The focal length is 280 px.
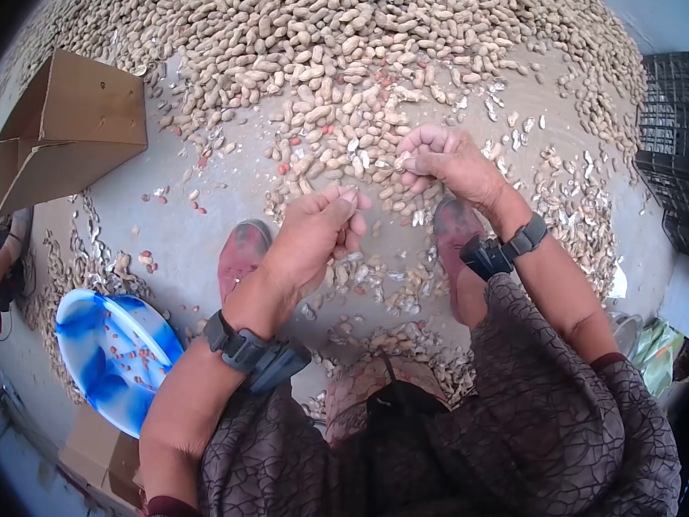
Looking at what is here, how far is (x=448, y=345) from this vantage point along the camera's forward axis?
1.739ft

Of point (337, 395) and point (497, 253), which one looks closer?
point (497, 253)

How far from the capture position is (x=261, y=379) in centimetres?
23.8

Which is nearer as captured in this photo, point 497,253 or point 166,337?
point 497,253

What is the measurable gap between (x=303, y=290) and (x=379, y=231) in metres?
0.241

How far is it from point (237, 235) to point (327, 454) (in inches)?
12.83

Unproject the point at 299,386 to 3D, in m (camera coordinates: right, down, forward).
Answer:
(-0.101, 0.272, 0.545)

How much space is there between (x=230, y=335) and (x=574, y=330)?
34.3 cm

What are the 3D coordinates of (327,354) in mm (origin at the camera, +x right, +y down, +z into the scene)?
(-34, 184, 512)

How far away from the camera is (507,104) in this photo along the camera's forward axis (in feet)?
1.254

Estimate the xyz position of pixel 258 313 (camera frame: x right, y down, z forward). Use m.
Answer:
(-0.067, 0.042, 0.204)

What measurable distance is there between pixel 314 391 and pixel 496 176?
0.524 meters

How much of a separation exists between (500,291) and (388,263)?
9.85 inches

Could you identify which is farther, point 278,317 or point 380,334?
point 380,334

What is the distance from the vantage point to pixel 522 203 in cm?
24.0

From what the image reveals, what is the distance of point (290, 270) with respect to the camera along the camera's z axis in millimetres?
218

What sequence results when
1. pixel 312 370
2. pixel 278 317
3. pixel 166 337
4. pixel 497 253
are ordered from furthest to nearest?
pixel 312 370
pixel 166 337
pixel 497 253
pixel 278 317

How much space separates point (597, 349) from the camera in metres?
0.183

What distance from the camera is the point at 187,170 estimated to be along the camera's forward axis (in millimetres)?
396

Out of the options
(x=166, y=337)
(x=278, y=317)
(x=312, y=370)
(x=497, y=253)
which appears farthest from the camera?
(x=312, y=370)

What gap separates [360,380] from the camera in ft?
1.506

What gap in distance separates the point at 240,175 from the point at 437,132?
0.303 meters

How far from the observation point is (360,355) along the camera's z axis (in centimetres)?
51.1
